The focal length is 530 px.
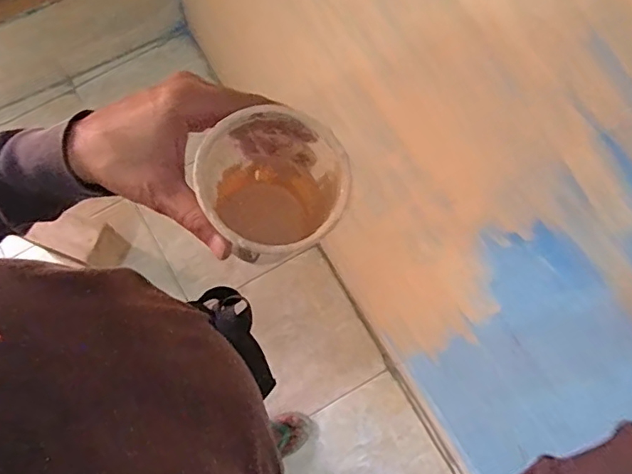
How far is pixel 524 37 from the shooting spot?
45.9cm

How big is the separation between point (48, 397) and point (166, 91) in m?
0.183

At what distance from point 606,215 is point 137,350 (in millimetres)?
395

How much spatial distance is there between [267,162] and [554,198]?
294mm

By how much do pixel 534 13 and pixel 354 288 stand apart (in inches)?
40.38

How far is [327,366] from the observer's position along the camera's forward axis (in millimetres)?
1432

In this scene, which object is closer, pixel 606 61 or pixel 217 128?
pixel 217 128

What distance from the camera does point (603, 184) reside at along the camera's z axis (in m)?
0.465

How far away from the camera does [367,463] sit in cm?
141.0

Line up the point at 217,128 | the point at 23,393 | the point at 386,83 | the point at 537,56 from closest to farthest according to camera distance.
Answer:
the point at 23,393 → the point at 217,128 → the point at 537,56 → the point at 386,83

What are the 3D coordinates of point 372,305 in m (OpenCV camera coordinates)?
(0.144, 0.180, 1.407)

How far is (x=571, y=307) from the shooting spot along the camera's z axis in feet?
1.945

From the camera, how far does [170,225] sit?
4.815 feet

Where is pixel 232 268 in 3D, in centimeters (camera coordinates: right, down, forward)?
(-23.9, 9.0, 149.5)

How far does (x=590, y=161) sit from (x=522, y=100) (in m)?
0.084

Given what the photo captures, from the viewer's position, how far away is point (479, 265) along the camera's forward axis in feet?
2.356

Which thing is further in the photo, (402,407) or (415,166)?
(402,407)

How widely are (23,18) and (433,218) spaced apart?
1.178 m

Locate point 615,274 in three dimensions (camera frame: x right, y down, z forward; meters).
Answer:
(0.266, 0.034, 0.501)

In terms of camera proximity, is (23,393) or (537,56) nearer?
(23,393)

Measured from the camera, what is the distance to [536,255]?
59.7 cm

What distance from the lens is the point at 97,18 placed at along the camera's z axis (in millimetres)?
1390

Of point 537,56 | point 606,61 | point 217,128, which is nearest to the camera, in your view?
point 217,128
